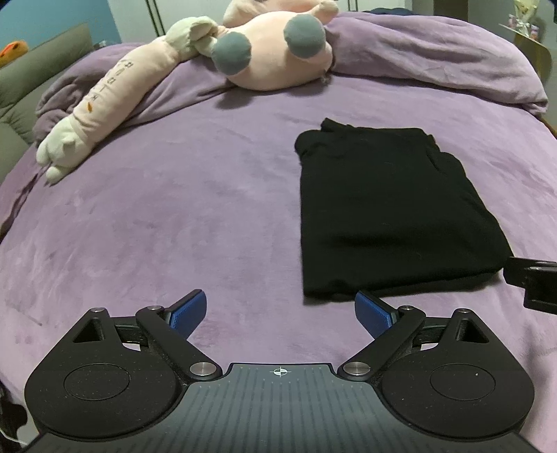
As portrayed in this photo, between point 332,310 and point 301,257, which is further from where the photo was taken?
point 301,257

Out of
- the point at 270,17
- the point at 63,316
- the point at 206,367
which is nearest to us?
the point at 206,367

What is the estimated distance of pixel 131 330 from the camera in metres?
0.081

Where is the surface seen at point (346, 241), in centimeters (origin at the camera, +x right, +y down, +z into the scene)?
(6.6, 1.1, 25.0)

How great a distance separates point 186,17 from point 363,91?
1.989 m

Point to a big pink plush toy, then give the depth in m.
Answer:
(272, 52), 0.510 m

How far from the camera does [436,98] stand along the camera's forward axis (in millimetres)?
460

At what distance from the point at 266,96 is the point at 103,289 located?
20.84 inches

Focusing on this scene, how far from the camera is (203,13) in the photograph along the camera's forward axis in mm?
1505

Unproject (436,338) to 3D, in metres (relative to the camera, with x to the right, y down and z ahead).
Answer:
(0.059, 0.041, 0.079)

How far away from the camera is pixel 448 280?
0.712 ft

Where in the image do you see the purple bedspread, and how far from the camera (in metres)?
(180, 215), 0.345 metres

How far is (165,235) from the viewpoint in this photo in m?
0.325

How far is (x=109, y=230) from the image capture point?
13.99 inches

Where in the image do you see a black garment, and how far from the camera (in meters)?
[387, 209], 0.263 meters

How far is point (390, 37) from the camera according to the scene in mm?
470

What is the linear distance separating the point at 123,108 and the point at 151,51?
0.186m

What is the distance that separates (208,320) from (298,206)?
0.172m

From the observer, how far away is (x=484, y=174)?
30.4cm

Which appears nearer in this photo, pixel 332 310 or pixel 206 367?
pixel 206 367
